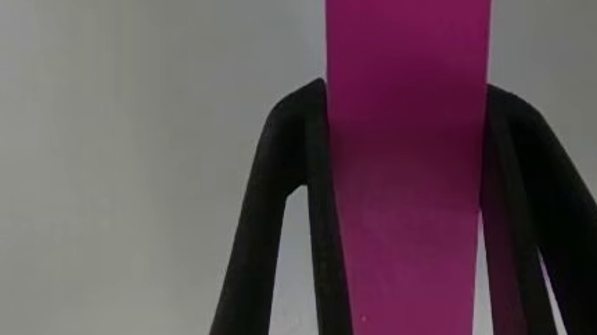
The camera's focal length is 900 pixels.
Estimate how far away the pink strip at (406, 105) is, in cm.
11.3
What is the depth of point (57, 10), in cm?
14.2
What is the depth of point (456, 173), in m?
0.119
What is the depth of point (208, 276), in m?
0.157
